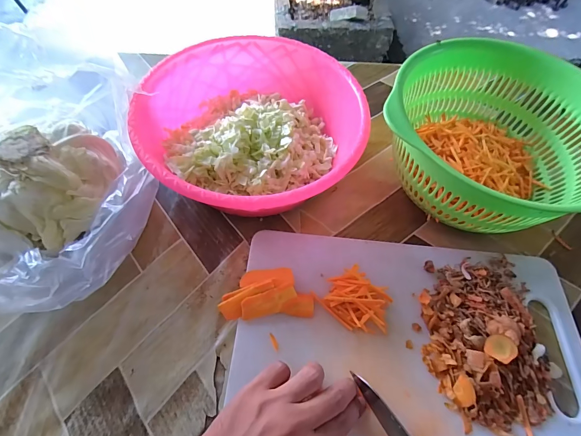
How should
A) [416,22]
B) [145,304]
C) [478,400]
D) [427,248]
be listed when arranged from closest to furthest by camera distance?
[478,400], [145,304], [427,248], [416,22]

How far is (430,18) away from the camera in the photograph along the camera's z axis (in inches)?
83.93

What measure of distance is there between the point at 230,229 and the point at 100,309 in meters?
0.147

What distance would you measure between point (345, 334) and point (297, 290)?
0.200 feet

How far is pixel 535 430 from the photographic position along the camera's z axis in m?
0.271

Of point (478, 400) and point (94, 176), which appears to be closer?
point (478, 400)

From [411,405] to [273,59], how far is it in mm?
408

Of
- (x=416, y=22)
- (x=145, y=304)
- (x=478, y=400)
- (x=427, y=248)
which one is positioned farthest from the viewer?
(x=416, y=22)

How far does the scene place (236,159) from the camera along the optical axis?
331mm

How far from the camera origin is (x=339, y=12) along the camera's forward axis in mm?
1814

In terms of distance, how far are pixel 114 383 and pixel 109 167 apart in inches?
8.14

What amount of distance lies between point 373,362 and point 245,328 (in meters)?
0.121

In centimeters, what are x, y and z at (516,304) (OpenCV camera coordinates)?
(22.2, 8.5, 31.5)

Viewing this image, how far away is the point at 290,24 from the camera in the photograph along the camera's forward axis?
1.771m

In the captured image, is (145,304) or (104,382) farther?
(145,304)

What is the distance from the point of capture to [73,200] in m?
0.302

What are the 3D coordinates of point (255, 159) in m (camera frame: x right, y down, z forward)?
(-0.037, -0.063, 0.343)

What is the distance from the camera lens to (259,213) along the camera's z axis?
1.219ft

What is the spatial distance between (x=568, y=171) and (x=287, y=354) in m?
0.353

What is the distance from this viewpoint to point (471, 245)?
0.368 metres

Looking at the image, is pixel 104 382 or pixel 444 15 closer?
pixel 104 382

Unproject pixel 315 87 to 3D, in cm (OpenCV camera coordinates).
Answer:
(3.2, -16.8, 41.2)

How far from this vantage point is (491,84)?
386 millimetres
